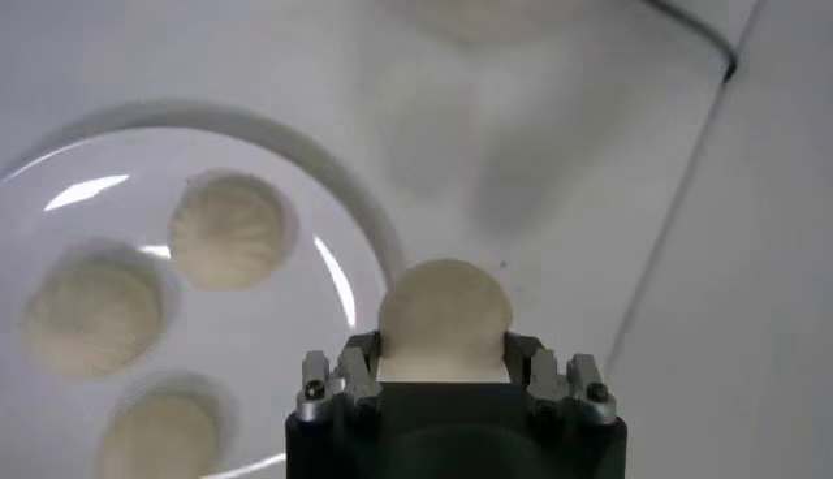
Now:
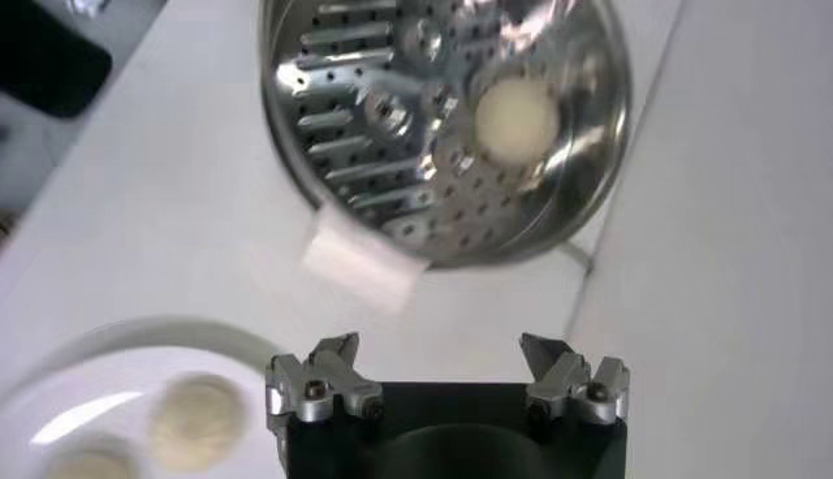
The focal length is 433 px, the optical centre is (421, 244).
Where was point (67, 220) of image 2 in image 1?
out of view
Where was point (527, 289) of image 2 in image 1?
[647, 89]
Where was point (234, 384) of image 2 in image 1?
[272, 180]
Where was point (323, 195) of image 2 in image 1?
out of view
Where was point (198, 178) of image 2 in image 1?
out of view
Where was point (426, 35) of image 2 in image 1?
out of view
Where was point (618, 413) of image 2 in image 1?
on the gripper
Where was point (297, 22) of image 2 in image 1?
out of view
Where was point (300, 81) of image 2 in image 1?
out of view
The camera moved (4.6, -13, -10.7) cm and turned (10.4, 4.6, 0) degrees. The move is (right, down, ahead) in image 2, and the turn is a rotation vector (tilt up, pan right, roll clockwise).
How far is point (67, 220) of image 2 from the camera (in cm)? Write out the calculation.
Same point in image 1: out of view, so can't triangulate
Depth ≈ 41.1 cm
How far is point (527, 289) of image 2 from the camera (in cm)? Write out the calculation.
Same point in image 1: (647, 89)
Lens distortion: small
Corrected for the turn = (647, 89) rotated by (-10.4, -4.6, 0) degrees = (596, 177)
Parallax in y = 177 − 289 = -112 px
Pixels from centre = 177 − 244 = -67 px
Depth = (focal length × move down − pixels from centre × move ahead) ÷ parallax = (433 × (-13) − (-67) × (-10.7)) ÷ (-112) = (-5629 − 716.9) ÷ (-112) = -6345.9 ÷ (-112) = 56.7 cm
